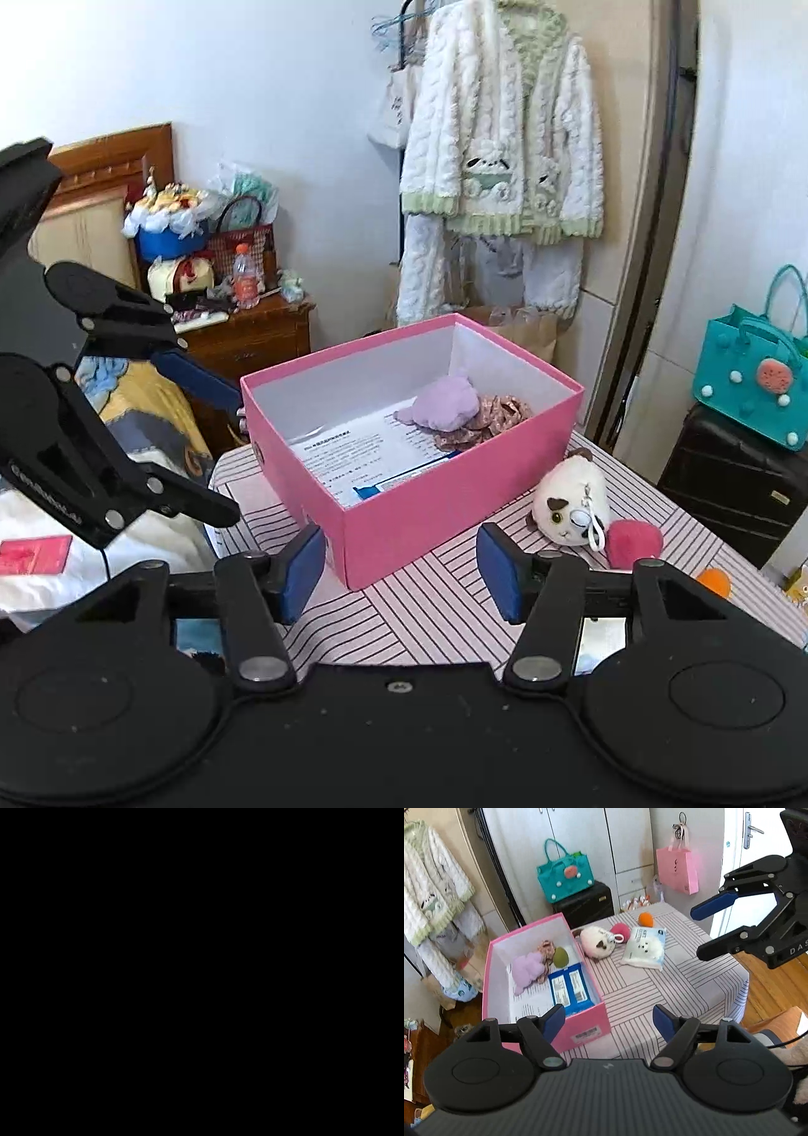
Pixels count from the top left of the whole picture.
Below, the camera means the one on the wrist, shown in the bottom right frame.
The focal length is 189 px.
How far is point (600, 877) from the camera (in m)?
1.160
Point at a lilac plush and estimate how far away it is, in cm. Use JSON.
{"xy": [527, 969], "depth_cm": 38.3}
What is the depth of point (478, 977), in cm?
92.5
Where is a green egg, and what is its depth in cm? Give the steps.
Position in the image: (560, 957)
Edge pixels: (560, 946), (560, 968)
Span in pixels = 968 − 946 = 22 px
Actual span ≈ 5.1 cm
Depth = focal length × actual span ÷ span in pixels = 189 × 5.1 ÷ 22 = 43.8 cm
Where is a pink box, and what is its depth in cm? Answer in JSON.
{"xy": [585, 1024], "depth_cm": 25.9}
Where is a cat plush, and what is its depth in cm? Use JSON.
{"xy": [597, 944], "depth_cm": 41.3}
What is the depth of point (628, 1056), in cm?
29.3
